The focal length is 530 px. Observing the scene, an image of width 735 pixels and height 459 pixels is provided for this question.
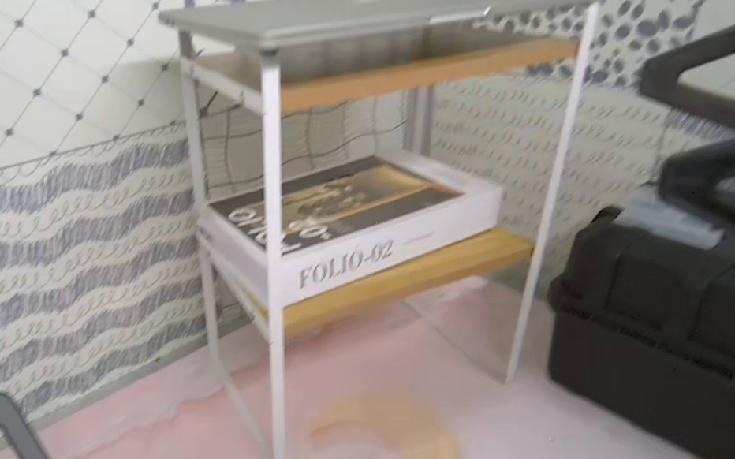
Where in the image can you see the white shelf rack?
(272, 369)

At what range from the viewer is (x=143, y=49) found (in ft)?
1.795

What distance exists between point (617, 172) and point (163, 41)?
1.864 feet

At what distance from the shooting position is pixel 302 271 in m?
0.449

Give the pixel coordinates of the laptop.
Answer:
(379, 13)

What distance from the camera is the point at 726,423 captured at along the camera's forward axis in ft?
1.665

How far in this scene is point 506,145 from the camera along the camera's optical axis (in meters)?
0.841

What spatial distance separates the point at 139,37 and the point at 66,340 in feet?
1.059

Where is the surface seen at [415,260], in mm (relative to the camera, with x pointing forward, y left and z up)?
(531, -42, -30)

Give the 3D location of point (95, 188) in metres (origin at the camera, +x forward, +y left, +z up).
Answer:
(0.540, 0.295, 0.043)

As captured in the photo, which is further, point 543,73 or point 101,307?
point 543,73

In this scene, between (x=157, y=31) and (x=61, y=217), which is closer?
(x=61, y=217)

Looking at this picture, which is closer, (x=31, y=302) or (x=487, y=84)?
(x=31, y=302)

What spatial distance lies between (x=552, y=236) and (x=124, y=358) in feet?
2.023

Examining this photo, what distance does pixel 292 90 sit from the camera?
0.366 metres

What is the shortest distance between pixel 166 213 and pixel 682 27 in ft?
1.958

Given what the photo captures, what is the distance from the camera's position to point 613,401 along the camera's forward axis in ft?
1.904

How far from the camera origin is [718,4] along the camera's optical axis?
0.636 metres

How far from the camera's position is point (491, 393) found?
61.2 centimetres
